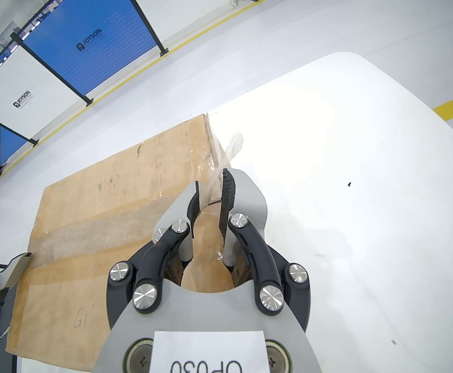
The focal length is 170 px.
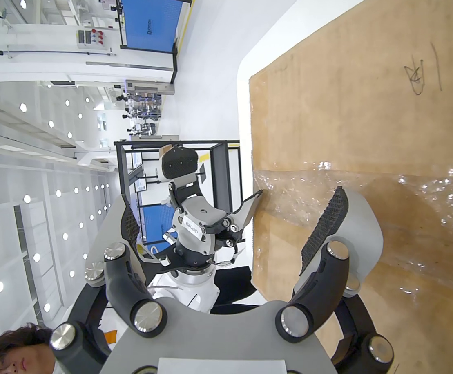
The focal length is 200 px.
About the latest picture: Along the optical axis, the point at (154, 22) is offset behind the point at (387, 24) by 3.08 metres.
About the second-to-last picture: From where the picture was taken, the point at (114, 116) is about 2.03 metres away.
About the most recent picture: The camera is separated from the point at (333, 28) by 0.11 metres.
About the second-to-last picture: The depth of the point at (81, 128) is 2.23 metres.
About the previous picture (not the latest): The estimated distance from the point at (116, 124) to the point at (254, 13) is 2.25 metres.
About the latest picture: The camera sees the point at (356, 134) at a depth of 0.11 metres.
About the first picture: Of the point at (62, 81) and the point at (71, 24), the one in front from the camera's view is the point at (71, 24).
